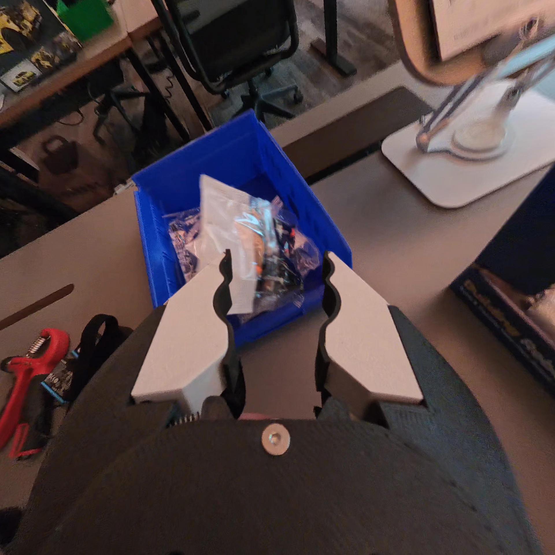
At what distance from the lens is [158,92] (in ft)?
4.854

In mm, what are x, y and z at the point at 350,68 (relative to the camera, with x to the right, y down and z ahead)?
(494, -1417, 1575)

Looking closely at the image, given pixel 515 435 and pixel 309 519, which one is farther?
pixel 515 435

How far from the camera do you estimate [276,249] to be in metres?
0.250

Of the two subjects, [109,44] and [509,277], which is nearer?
[509,277]

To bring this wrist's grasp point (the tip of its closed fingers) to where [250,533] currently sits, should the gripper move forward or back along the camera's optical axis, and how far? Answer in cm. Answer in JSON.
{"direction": "back", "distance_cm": 11.4}

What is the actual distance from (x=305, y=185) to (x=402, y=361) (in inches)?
9.19

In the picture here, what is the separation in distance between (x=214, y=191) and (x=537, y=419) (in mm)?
367

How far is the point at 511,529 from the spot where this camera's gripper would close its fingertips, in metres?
0.132

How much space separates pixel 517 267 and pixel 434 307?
9.8 cm

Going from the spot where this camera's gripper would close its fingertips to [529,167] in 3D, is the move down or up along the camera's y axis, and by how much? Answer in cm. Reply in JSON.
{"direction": "up", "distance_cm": 13.0}

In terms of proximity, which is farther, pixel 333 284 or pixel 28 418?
pixel 28 418

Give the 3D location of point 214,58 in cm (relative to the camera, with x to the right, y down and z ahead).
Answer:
(-28.1, -97.0, 103.2)

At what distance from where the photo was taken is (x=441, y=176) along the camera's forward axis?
0.336 m

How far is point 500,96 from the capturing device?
36.0 cm

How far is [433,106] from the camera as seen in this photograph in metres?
0.391

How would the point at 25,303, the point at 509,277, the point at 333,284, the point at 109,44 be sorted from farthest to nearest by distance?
1. the point at 109,44
2. the point at 25,303
3. the point at 509,277
4. the point at 333,284

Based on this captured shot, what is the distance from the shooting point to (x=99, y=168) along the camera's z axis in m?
1.778

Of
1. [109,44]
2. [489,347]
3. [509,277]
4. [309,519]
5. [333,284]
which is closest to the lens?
[309,519]

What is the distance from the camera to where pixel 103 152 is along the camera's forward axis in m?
2.005

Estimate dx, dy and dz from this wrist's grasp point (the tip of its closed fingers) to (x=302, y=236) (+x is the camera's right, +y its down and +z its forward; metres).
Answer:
(0.030, -0.035, 0.132)

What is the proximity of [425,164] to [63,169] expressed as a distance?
221.7 cm

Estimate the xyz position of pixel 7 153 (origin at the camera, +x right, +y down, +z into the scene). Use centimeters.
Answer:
(-169.7, -78.2, 146.3)

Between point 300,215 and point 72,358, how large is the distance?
15.56 inches

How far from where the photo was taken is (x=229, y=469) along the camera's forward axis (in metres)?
0.045

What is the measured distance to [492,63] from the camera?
19.4 centimetres

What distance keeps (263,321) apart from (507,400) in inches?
10.07
